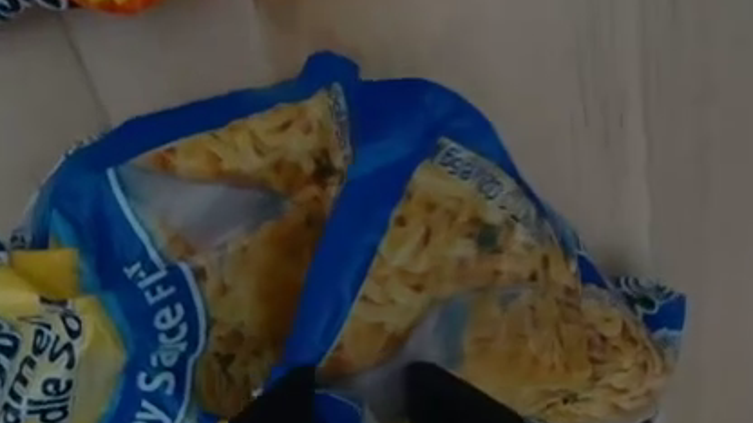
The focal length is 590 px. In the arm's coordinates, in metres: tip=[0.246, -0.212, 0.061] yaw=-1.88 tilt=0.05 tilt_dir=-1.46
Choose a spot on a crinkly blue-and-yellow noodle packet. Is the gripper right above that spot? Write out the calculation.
Crinkly blue-and-yellow noodle packet: pixel (277, 306)
Spot straight below the gripper: (373, 395)
Gap right in the image: about -0.018 m
Gap up in the image: about 0.010 m
Image right, in the arm's axes = (cos(yaw), sin(yaw)) = (cos(-1.88), sin(-1.88)) = (-0.304, -0.953)
Image up, in the arm's axes = (-sin(yaw), cos(yaw)) = (0.953, -0.304)
Move = gap right * image right + gap up * image up = -0.018 * (-0.304, -0.953) + 0.010 * (0.953, -0.304) = (0.015, 0.014) m
Target = tip + move = (0.246, -0.212) + (0.015, 0.014) = (0.261, -0.198) m
Length of the move = sqrt(0.015^2 + 0.014^2) = 0.021 m
Lined up (within 0.02 m)? 0.021 >= 0.02, so no
